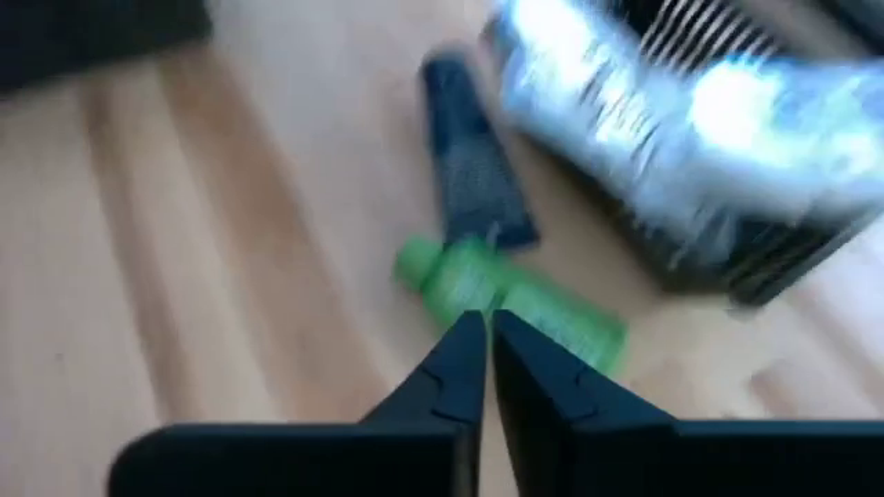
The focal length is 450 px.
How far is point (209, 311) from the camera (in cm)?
19.8
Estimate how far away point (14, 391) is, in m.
0.185
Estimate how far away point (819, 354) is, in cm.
19.1
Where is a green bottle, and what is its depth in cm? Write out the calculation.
Pixel: (464, 278)
Edge pixels: (400, 250), (613, 370)
Span in pixels = sqrt((613 - 400)**2 + (370 - 250)**2) = 244 px
True span ~ 9.5 cm
Distance = focal length * true span / span in pixels = 450 * 9.5 / 244 = 17.5 cm
